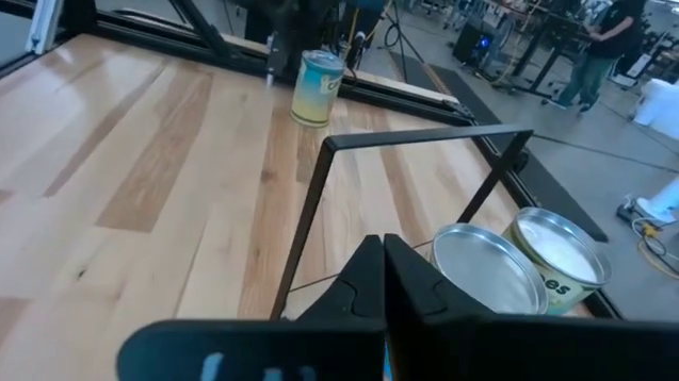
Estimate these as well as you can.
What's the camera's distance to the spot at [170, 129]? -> 43.9 cm.
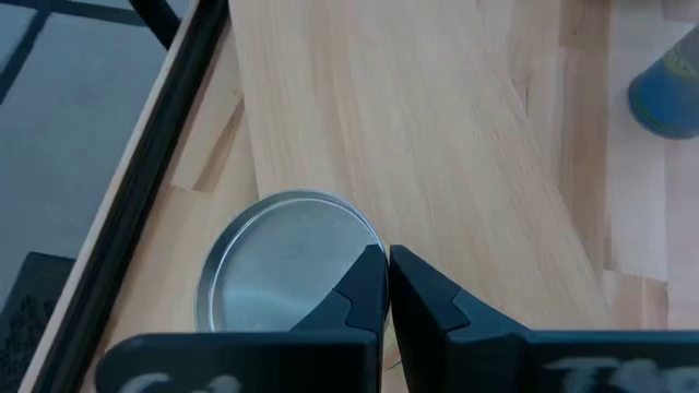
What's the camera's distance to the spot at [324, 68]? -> 27.2 cm.
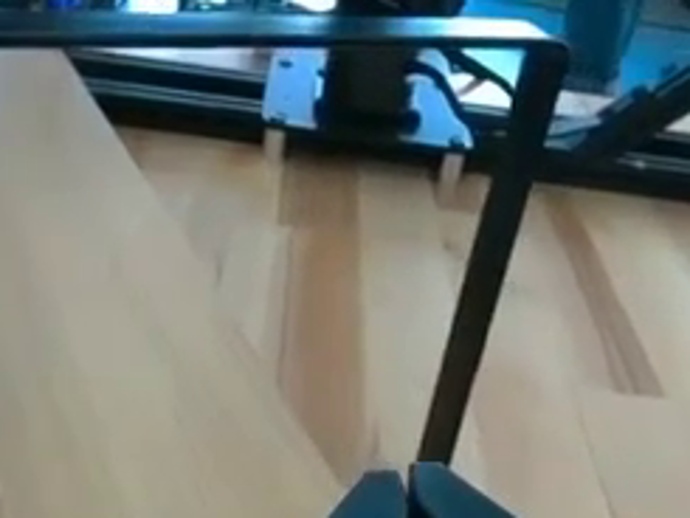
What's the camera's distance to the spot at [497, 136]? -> 56.7 cm.
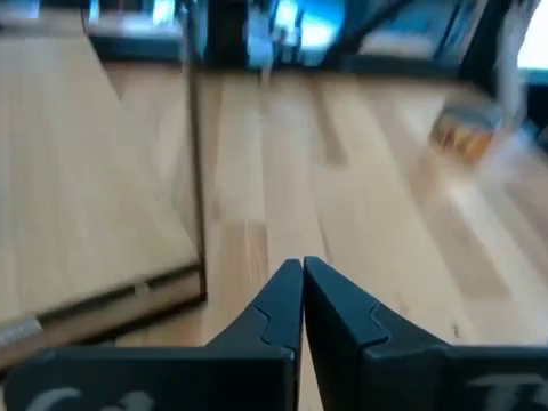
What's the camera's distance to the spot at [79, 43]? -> 42.5 cm.
